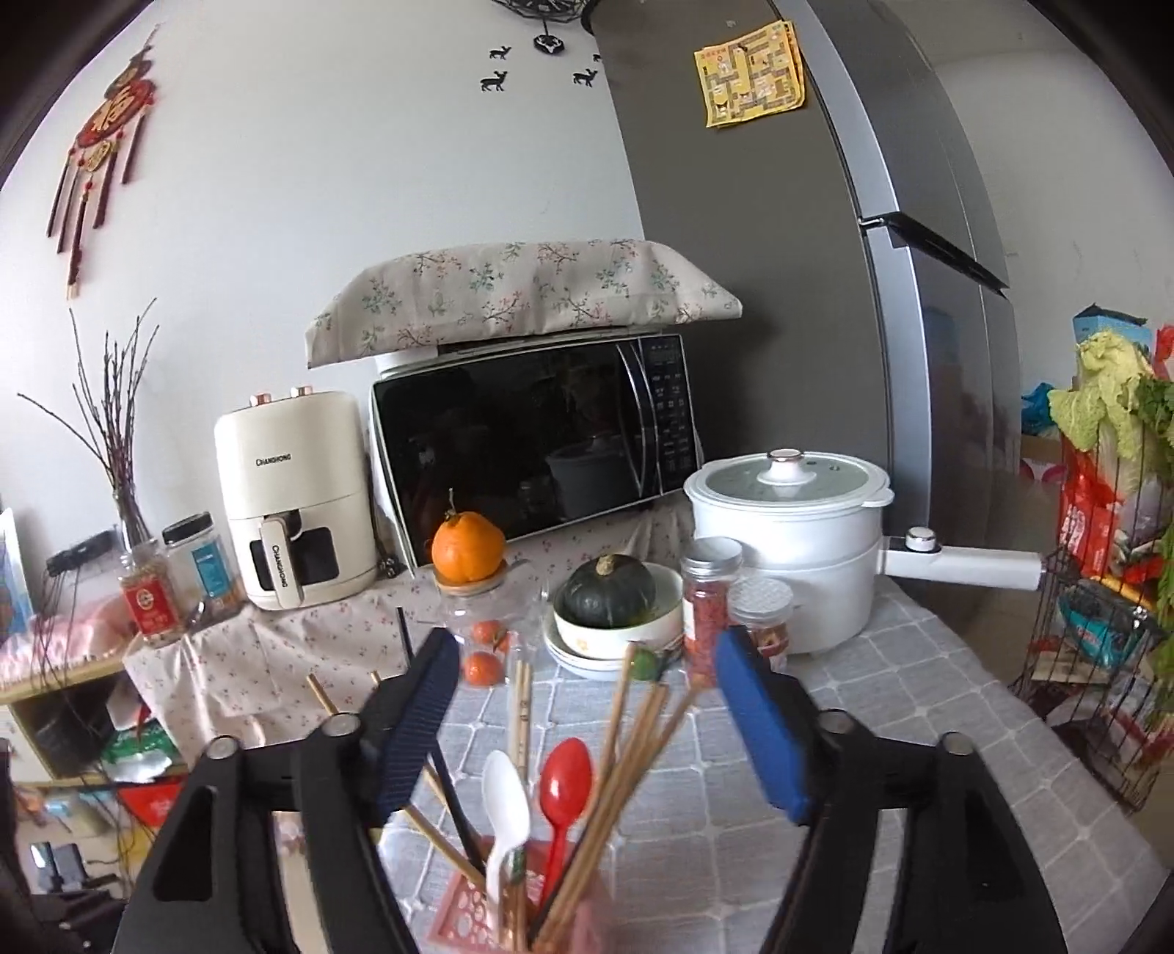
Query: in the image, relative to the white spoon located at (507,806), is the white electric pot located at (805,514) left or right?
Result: Right.
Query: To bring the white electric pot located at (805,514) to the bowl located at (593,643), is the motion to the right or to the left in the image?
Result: Left.
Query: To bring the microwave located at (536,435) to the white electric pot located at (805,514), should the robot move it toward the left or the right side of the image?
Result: Right.
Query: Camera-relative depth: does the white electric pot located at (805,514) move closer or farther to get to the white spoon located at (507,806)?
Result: Closer.
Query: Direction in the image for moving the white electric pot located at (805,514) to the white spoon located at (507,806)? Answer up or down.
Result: Down.
